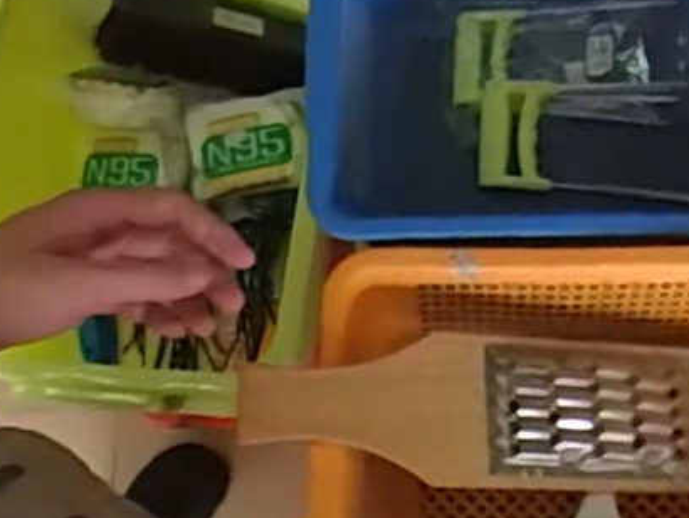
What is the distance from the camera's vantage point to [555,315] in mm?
696

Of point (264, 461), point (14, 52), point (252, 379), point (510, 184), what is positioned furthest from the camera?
point (264, 461)

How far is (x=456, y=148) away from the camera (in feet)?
2.68

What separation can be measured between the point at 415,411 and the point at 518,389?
0.225 feet

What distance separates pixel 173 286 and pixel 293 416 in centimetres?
15.6

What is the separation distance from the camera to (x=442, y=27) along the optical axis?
855 millimetres

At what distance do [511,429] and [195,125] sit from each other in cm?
71.1

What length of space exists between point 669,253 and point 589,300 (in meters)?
0.06

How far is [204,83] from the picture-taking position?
122.7 centimetres

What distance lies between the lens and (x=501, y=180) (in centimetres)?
79.7

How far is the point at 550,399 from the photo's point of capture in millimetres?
634

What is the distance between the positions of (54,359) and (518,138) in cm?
45.5

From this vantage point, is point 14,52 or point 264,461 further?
point 264,461

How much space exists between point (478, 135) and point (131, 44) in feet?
1.75

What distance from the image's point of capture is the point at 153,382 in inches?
37.55

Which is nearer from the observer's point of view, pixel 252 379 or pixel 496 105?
pixel 252 379

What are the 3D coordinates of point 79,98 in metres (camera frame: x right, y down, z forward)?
(-0.298, -0.181, 1.183)

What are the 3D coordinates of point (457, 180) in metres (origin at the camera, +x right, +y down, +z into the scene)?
(0.090, -0.062, 0.811)

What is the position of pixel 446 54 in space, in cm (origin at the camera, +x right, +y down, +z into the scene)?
(8.4, -17.0, 84.8)

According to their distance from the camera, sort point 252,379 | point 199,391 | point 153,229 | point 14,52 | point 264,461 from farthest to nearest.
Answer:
point 264,461
point 14,52
point 199,391
point 252,379
point 153,229

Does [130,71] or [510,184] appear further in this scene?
[130,71]

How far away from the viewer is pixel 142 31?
1.18 m

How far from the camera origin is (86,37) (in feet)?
3.88
